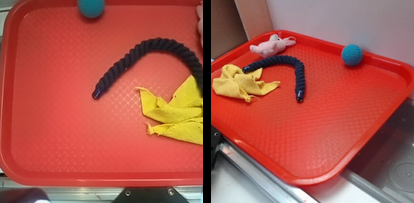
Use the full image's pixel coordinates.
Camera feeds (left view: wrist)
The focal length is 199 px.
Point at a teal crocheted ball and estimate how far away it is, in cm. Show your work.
Location: (91, 2)
Endpoints: (77, 3), (104, 3)
Apparent size = 104 - 77 = 27 px
Actual size ~ 4.1 cm
Distance = focal length * actual size / apparent size = 199 * 4.1 / 27 = 30.2 cm
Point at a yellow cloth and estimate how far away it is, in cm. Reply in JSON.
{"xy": [190, 112], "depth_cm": 27.4}
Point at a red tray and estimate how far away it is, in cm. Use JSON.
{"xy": [56, 140], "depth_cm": 29.6}
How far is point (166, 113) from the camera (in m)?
0.274
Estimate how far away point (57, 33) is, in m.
0.310
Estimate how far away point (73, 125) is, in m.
0.298
